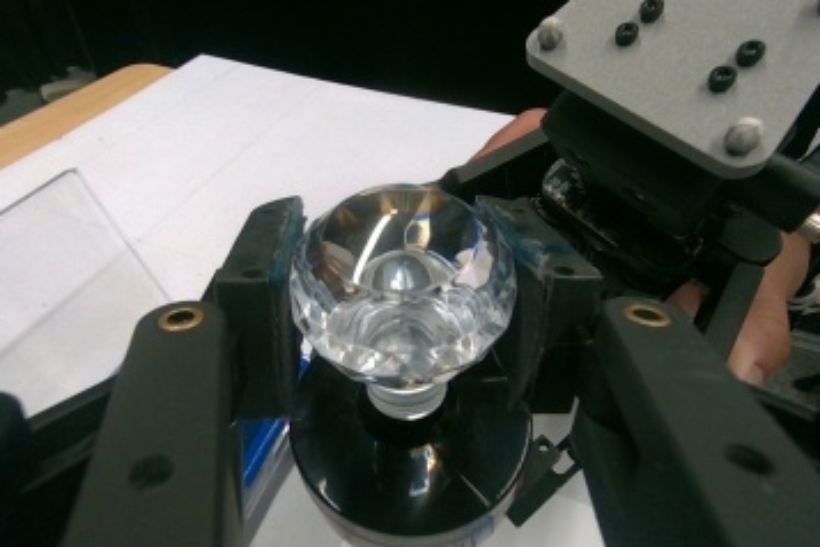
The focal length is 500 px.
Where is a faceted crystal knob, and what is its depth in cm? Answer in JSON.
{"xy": [400, 265], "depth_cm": 8.9}
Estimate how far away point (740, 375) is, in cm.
13.5
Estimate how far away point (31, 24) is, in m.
1.822
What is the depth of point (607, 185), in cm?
12.9
